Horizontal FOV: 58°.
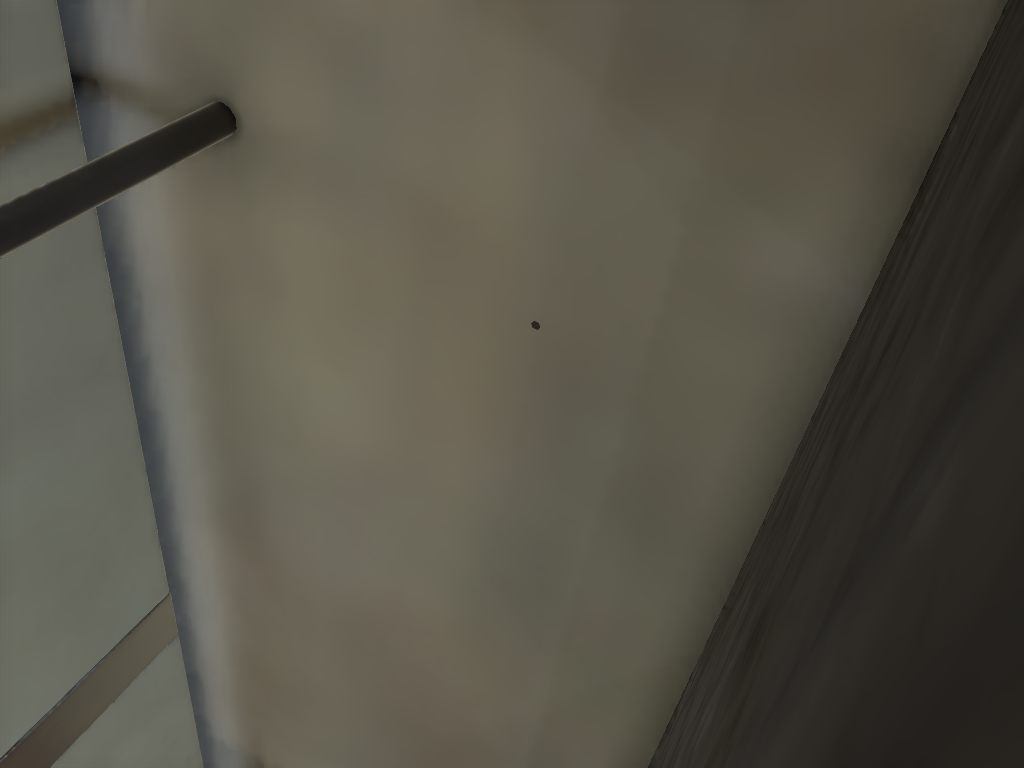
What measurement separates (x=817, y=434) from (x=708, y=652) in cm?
21.3

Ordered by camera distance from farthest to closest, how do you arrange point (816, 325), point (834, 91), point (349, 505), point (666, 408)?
point (349, 505) → point (666, 408) → point (816, 325) → point (834, 91)

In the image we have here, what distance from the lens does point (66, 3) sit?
2.107 ft

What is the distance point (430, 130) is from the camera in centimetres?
56.1

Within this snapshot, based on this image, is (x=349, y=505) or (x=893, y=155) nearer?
(x=893, y=155)

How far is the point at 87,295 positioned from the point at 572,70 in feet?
1.447

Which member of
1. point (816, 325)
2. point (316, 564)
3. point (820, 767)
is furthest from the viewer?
point (316, 564)

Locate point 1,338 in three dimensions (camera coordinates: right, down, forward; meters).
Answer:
(-0.366, -0.033, 0.667)

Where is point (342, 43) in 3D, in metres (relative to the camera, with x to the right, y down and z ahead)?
(-0.101, -0.203, 0.555)

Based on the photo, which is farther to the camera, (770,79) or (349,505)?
(349,505)

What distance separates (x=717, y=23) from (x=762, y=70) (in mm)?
31

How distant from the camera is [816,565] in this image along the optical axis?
164mm

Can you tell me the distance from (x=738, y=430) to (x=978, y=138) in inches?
14.55

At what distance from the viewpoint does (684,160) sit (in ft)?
1.627

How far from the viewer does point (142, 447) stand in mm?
934

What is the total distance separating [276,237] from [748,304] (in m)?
0.344

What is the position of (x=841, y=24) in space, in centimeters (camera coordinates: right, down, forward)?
(15.0, -16.4, 42.4)

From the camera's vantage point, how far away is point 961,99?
1.337 ft

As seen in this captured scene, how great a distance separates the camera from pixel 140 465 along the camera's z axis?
0.876 metres

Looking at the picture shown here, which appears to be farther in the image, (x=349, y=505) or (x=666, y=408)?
(x=349, y=505)

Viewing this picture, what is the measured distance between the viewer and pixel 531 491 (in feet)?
2.295

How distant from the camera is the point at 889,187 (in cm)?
45.4

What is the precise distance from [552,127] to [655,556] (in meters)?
0.321
